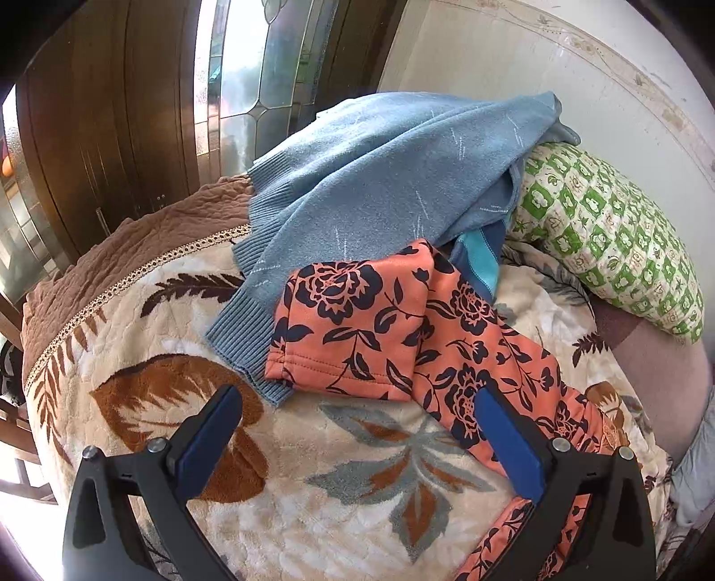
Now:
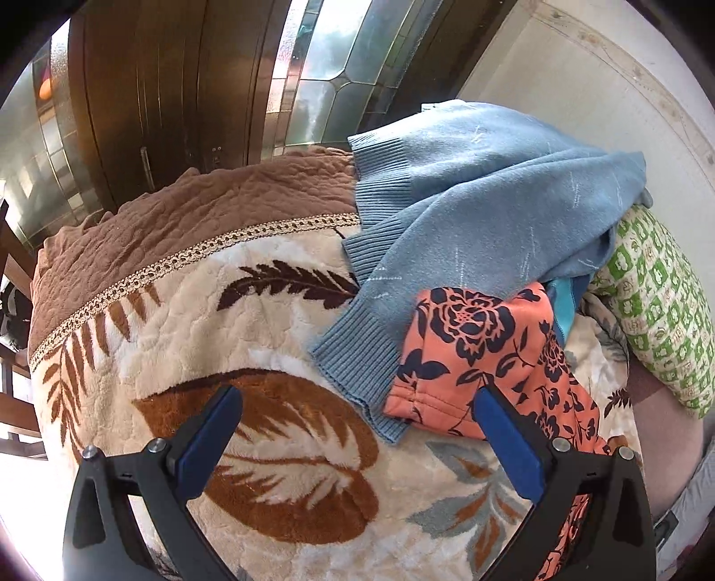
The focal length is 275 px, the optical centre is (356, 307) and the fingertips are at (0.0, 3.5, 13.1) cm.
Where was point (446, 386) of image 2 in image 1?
[313, 345]
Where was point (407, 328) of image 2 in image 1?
[278, 303]
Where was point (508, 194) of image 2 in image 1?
[380, 167]
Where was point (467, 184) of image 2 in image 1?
[338, 171]
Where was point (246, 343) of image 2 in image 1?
[160, 336]
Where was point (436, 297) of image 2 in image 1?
[305, 273]
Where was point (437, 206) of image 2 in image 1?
[311, 198]
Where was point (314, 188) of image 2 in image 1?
[217, 212]
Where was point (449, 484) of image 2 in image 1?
[349, 446]
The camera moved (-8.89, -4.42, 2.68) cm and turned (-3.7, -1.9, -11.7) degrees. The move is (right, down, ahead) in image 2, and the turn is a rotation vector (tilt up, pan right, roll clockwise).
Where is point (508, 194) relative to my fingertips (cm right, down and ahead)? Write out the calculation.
Match in image 1: (380, 167)
Lens distortion: too large to triangulate
Depth by eye ~ 23.5 cm
Right of the camera ~ 15.7 cm
Down from the camera ~ -11.8 cm
Offset = (right, down, depth) - fingertips = (15.7, -11.8, 23.5) - (0.0, 3.5, 13.1) = (15.7, -15.3, 10.4) cm
If I closed now, would that point be between the fingertips? no
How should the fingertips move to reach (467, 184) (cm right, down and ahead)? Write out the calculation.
Match in image 1: (338, 171)
Lens distortion: too large to triangulate
Depth by eye ~ 23.7 cm
Right of the camera ~ 11.0 cm
Down from the camera ~ -12.2 cm
Offset = (right, down, depth) - fingertips = (11.0, -12.2, 23.7) - (0.0, 3.5, 13.1) = (11.0, -15.7, 10.6) cm
If I closed now, would that point be between the fingertips? no
